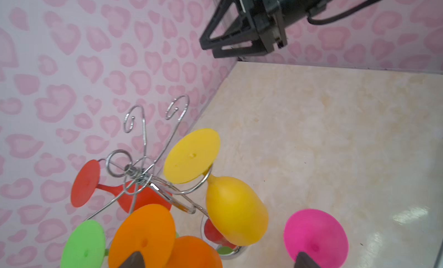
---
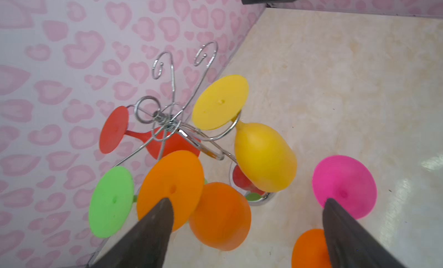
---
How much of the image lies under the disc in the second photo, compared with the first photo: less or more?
more
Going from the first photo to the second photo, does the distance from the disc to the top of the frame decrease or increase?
decrease
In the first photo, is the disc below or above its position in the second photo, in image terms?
below
